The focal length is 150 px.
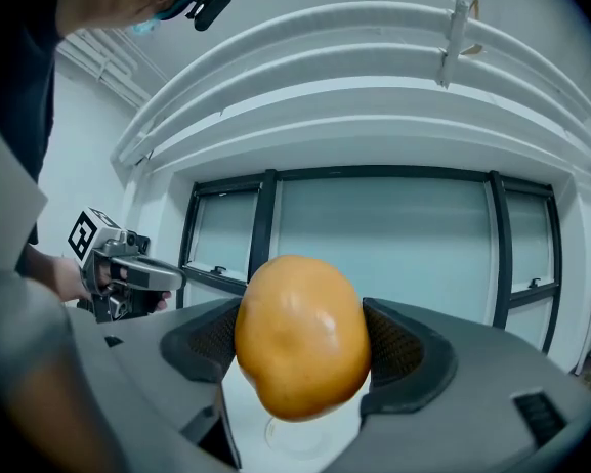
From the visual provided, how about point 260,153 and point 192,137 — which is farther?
point 192,137

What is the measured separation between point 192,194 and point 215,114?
89.8cm

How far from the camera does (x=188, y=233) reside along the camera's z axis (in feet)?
4.593

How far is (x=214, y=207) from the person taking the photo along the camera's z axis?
1.397 metres

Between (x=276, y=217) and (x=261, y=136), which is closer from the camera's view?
(x=261, y=136)

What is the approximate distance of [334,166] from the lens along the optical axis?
0.985 metres

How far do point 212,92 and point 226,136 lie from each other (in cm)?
38.6

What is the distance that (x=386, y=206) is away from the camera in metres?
0.897

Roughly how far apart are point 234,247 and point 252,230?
8.85 inches

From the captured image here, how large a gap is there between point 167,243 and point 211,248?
0.441 meters

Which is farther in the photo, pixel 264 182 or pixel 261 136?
pixel 264 182

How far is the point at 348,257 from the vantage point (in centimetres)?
95.0

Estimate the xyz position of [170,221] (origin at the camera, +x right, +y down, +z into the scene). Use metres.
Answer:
(-1.182, -0.119, 1.250)

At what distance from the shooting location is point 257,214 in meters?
1.108

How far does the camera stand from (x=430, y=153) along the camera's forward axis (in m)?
0.636

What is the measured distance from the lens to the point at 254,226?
3.657 ft

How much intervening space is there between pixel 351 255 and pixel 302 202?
0.506 metres

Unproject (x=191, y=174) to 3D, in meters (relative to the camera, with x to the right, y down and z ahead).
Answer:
(-0.998, -0.567, 1.252)

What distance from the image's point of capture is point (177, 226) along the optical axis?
1.329 meters

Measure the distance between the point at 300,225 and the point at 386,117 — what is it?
87.1 centimetres

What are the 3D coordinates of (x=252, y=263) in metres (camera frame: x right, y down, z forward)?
(-0.299, 0.190, 1.060)

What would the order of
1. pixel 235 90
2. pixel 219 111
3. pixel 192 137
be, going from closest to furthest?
pixel 235 90
pixel 219 111
pixel 192 137

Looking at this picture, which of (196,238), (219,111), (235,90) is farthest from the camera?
(196,238)
